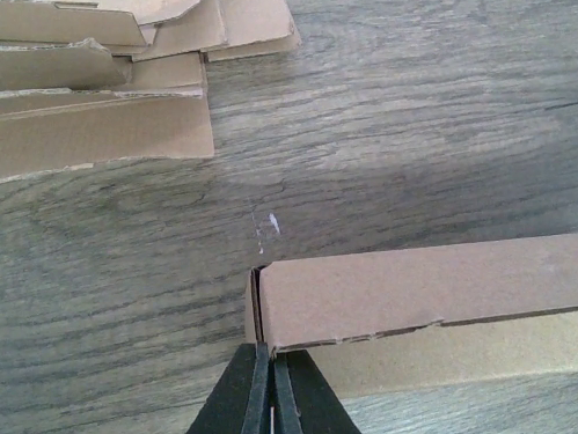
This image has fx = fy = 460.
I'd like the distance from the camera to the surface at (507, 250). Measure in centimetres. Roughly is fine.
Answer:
11 centimetres
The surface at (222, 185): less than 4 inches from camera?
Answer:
No
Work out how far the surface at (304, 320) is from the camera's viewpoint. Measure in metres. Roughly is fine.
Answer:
0.09 metres
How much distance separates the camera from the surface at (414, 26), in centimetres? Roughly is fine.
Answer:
30 centimetres
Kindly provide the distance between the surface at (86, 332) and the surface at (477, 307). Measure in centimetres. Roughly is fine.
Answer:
19 centimetres
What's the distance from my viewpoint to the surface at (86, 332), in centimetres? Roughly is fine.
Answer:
22 centimetres
